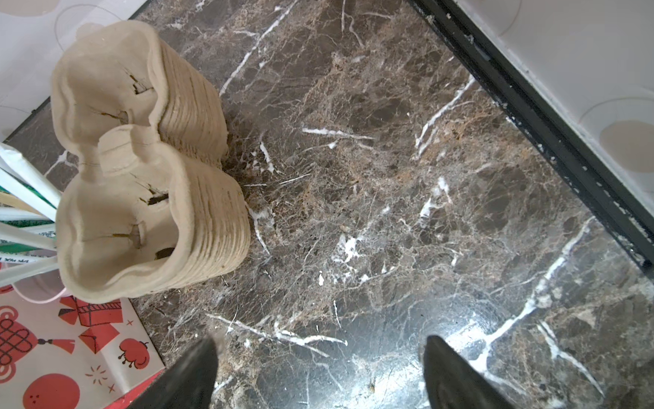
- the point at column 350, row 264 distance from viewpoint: 28 cm
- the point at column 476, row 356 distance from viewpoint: 25 cm
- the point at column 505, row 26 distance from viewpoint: 30 cm
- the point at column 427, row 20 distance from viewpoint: 29 cm
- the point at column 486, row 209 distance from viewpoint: 26 cm
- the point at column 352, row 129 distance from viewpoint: 29 cm
